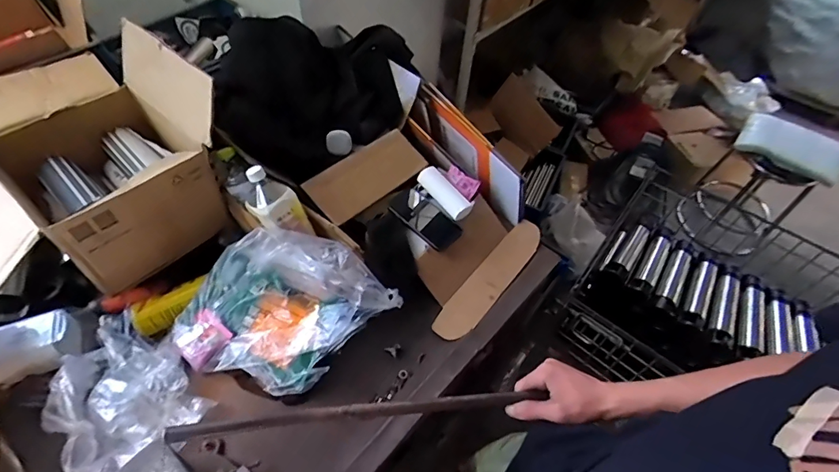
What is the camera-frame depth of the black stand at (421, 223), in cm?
95.6
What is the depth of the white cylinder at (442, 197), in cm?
97.4
